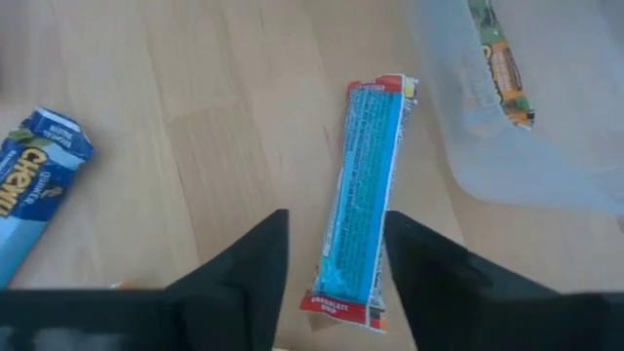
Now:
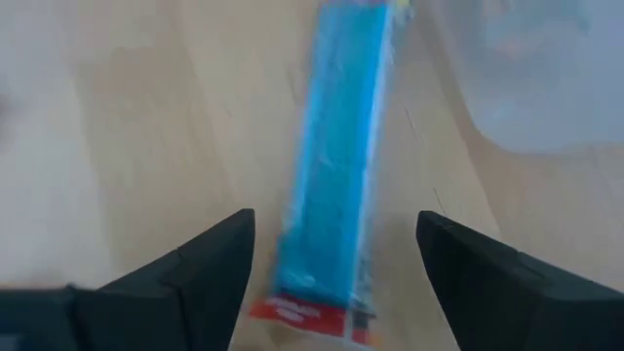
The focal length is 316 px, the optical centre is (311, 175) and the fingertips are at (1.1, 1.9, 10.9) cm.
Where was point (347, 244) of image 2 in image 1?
[368, 261]
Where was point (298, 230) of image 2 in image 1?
[334, 251]
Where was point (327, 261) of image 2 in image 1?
[353, 272]
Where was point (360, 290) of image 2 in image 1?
[375, 293]
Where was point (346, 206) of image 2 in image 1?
[369, 237]
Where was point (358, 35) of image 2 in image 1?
[380, 117]
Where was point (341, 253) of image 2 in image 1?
[364, 267]
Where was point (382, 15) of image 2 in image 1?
[397, 104]
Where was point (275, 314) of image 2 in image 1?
[320, 308]
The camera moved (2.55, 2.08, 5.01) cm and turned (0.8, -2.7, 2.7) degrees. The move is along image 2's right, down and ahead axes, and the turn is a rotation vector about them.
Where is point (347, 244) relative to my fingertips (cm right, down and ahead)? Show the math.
In image 1: (368, 261)
Lens distortion: small
With the camera's turn undone = (368, 261) rotated by (-0.8, 2.7, -2.7) degrees = (388, 263)
Shift in x = 388 - 347 = 41 px
Pixels from centre = 388 - 311 = 77 px
Depth = (focal length × move right - pixels from centre × move ahead) / shift = (316 × 2.55 - 77 × 5.01) / 41 = (805.8 - 385.77) / 41 = 420.03 / 41 = 10.2 cm
Right of the camera = (x - centre x) × depth / focal length = (347 - 311) × 10.2 / 316 = 1.2 cm
Down from the camera = (y - centre y) × depth / focal length = (244 - 175) × 10.2 / 316 = 2.2 cm
Offset = (right, down, depth) - fingertips = (1.2, 2.2, 10.2) - (1.1, 1.9, 10.9) = (0.1, 0.3, -0.7) cm
Between the fingers? yes
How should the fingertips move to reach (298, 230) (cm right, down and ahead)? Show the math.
In image 1: (334, 251)
Lens distortion: small
With the camera's turn undone = (334, 251) rotated by (-0.8, 2.7, -2.7) degrees = (353, 255)
Shift in x = 353 - 298 = 55 px
Pixels from centre = 353 - 311 = 42 px
Depth = (focal length × move right - pixels from centre × move ahead) / shift = (316 × 2.55 - 42 × 5.01) / 55 = (805.8 - 210.42) / 55 = 595.38 / 55 = 10.8 cm
Right of the camera = (x - centre x) × depth / focal length = (298 - 311) × 10.8 / 316 = -0.4 cm
Down from the camera = (y - centre y) × depth / focal length = (230 - 175) × 10.8 / 316 = 1.9 cm
Offset = (right, down, depth) - fingertips = (-0.4, 1.9, 10.8) - (1.1, 1.9, 10.9) = (-1.5, 0.0, -0.1) cm
Between the fingers? yes
